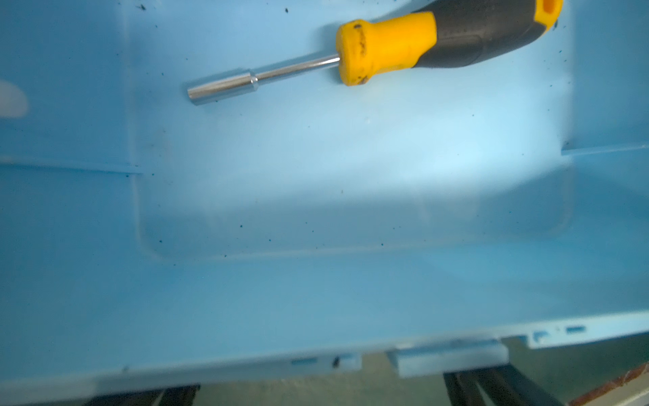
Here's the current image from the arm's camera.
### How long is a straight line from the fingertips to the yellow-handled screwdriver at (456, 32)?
about 13.3 cm

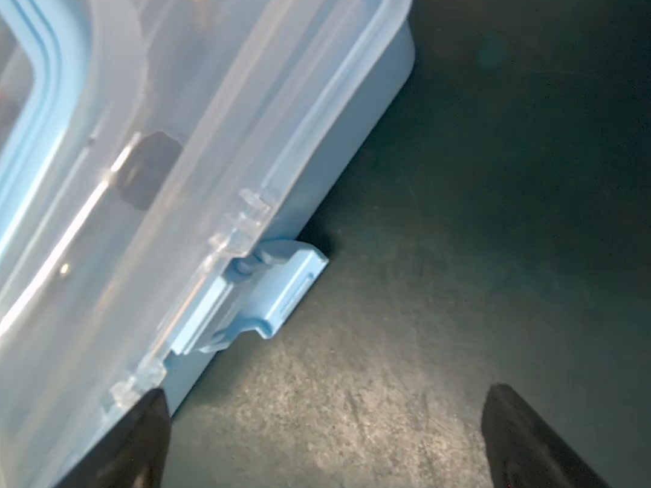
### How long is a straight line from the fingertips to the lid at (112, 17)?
about 10.3 cm

